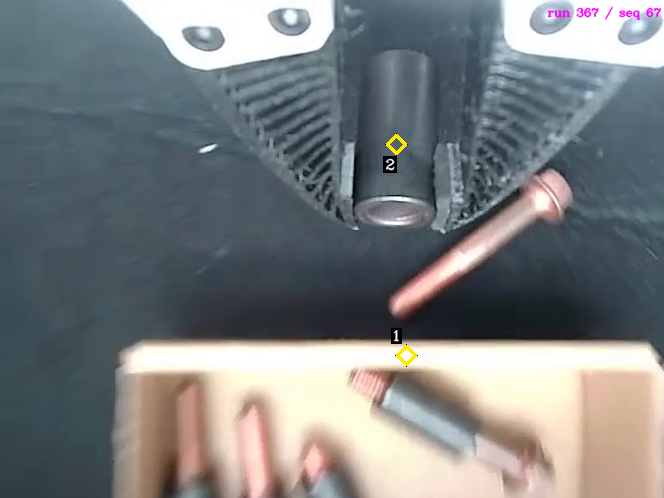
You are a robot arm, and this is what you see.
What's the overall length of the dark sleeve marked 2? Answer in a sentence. My estimate is 4.2 centimeters.
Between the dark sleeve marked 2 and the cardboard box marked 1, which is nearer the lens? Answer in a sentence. The dark sleeve is closest.
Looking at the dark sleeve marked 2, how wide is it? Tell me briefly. 1.8 centimeters wide.
